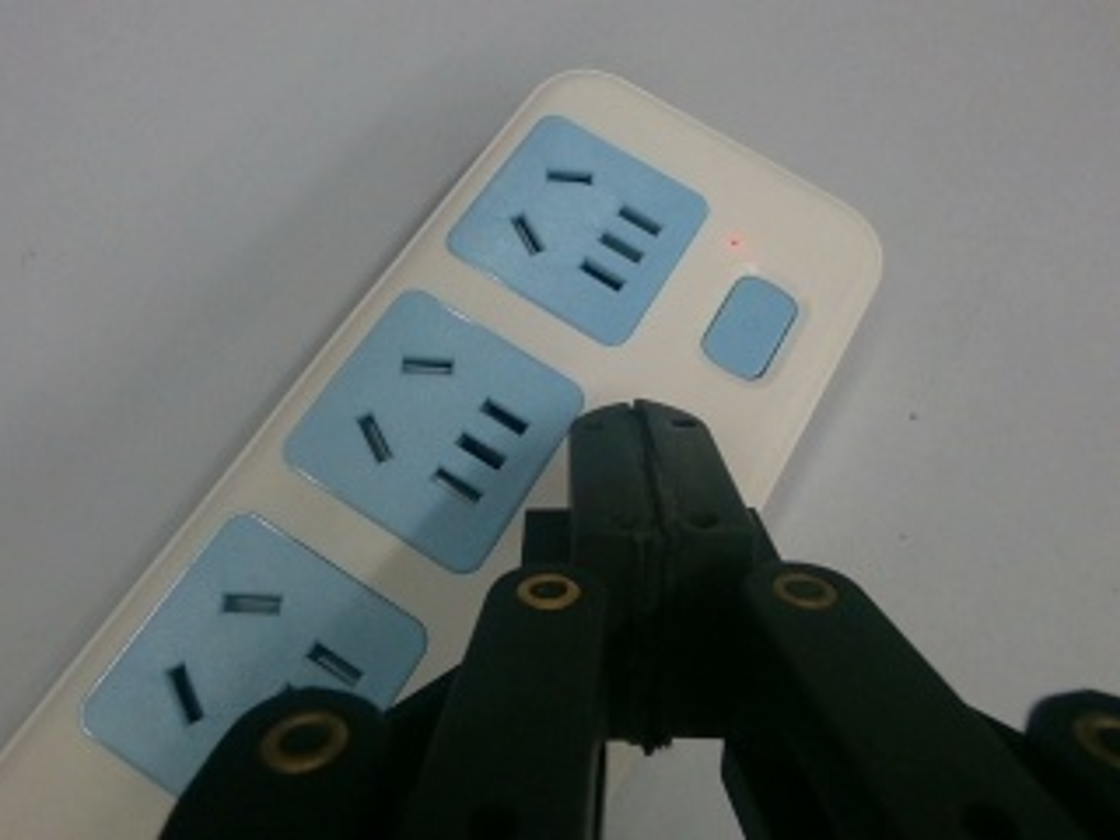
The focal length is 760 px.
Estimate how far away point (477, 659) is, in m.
0.06
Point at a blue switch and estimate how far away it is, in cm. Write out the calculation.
Pixel: (757, 313)
Edge pixels: (719, 309), (779, 344)
Size in the image = √((779 − 719)² + (344 − 309)²) = 69 px
True size ≈ 1.1 cm
Depth = focal length × true size / size in the image = 760 × 1.1 / 69 = 12.1 cm
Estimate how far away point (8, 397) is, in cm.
14.0
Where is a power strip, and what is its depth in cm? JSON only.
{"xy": [628, 267], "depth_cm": 12.6}
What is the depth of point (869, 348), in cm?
15.9
